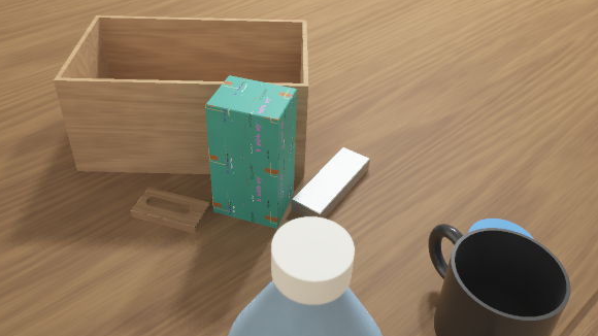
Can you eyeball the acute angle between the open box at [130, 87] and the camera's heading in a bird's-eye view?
88°.

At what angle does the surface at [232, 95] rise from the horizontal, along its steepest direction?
0°.

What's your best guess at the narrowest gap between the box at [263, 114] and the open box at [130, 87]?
0.7 cm.

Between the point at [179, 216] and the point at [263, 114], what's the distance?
13.4 cm.

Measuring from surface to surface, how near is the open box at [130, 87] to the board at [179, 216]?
2.8 cm.

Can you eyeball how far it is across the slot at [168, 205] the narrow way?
1.1 cm.

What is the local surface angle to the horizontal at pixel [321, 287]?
90°.

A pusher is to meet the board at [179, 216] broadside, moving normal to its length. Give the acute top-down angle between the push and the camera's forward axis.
17°.

